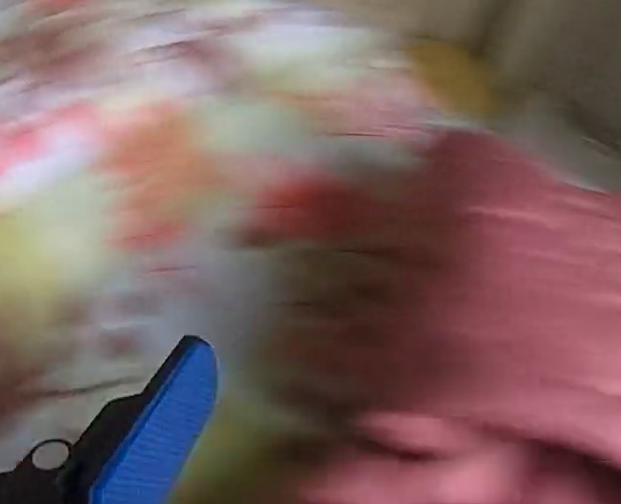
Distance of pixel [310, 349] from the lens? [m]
0.19 m.
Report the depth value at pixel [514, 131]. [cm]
74 cm.
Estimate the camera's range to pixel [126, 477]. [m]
0.08 m.
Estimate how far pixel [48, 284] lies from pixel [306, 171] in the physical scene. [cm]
13 cm.
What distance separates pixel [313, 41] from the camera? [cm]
33 cm.
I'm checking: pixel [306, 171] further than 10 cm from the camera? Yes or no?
Yes.
